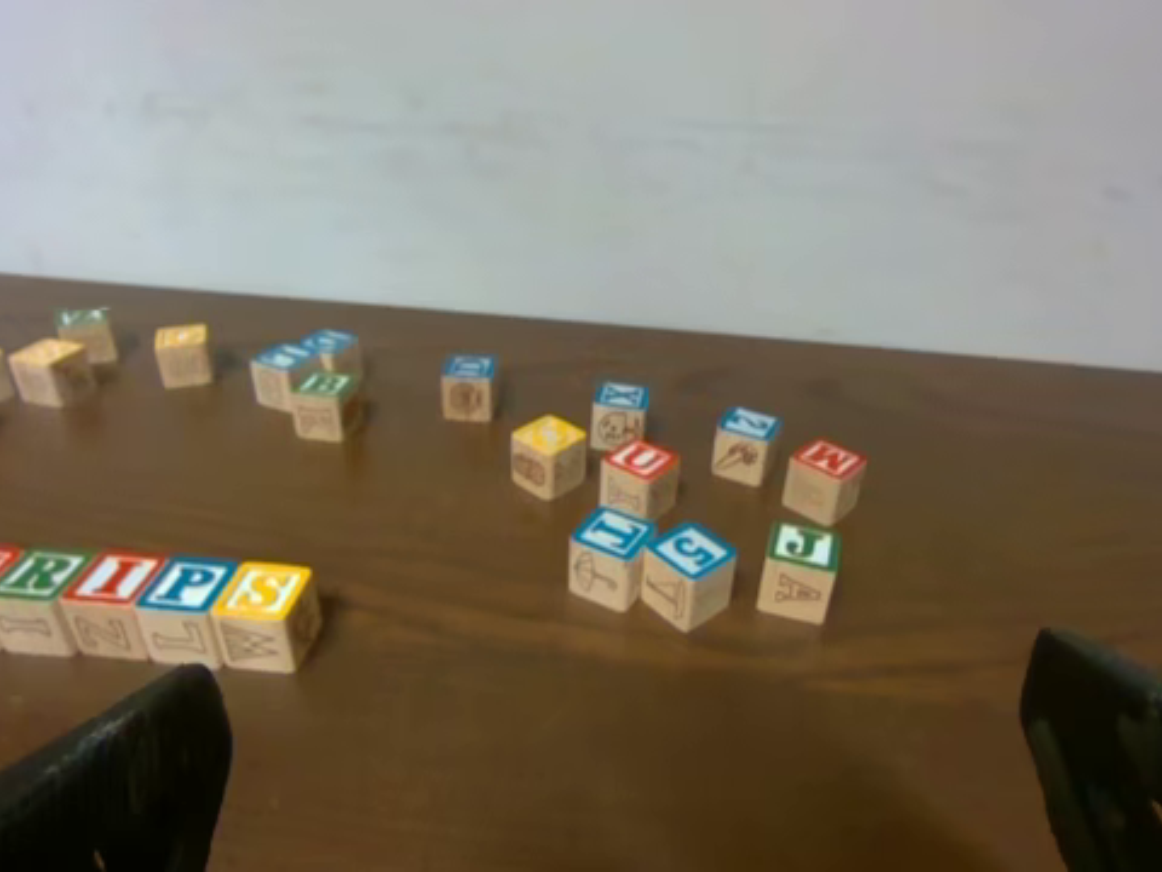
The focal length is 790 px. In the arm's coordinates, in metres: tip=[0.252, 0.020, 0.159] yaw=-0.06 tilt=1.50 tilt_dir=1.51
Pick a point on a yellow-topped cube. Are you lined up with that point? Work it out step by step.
Yellow-topped cube: at (548, 439)
Spot straight below the gripper: below the image
Error right in the image ≈ -0.025 m
Error up in the image ≈ 0.296 m
Image right, in the arm's axes = (cos(yaw), sin(yaw)) = (cos(-0.06), sin(-0.06)) = (0.998, -0.060)
Image up, in the arm's axes = (-sin(yaw), cos(yaw)) = (0.060, 0.998)
Move = error right * image right + error up * image up = -0.025 * (0.998, -0.060) + 0.296 * (0.060, 0.998) = (-0.007, 0.297) m
Target = tip + move = (0.252, 0.020) + (-0.007, 0.297) = (0.245, 0.317) m
Length of the move = sqrt((-0.007)^2 + 0.297^2) = 0.297 m
Lined up (within 0.02 m)? 0.297 >= 0.02, so no
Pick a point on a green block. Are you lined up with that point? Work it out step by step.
Green block: at (807, 546)
Spot straight below the gripper: below the image
Error right in the image ≈ 0.095 m
Error up in the image ≈ 0.216 m
Image right, in the arm's axes = (cos(yaw), sin(yaw)) = (cos(-0.06), sin(-0.06)) = (0.998, -0.060)
Image up, in the arm's axes = (-sin(yaw), cos(yaw)) = (0.060, 0.998)
Move = error right * image right + error up * image up = 0.095 * (0.998, -0.060) + 0.216 * (0.060, 0.998) = (0.108, 0.210) m
Target = tip + move = (0.252, 0.020) + (0.108, 0.210) = (0.360, 0.230) m
Length of the move = sqrt(0.108^2 + 0.210^2) = 0.236 m
Lined up (within 0.02 m)? 0.236 >= 0.02, so no
